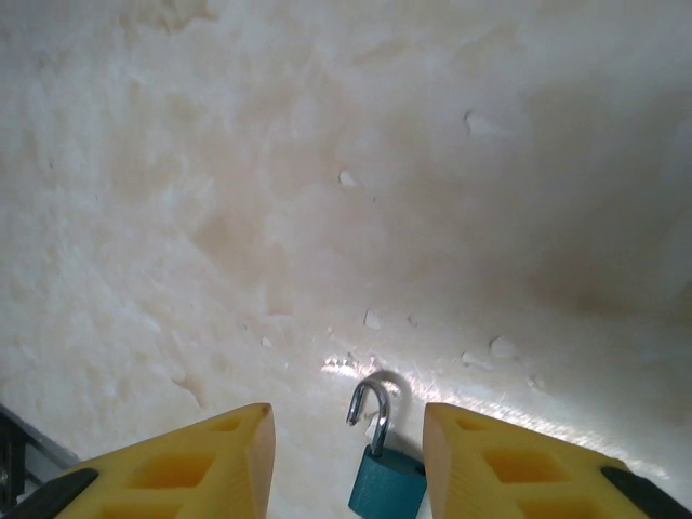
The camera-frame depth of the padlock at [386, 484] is 5.8 inches.
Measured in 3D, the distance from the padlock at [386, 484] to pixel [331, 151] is 4.9 inches.
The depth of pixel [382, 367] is 6.3 inches.
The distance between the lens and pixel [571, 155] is 4.9 inches.
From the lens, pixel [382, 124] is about 6.1 inches away.
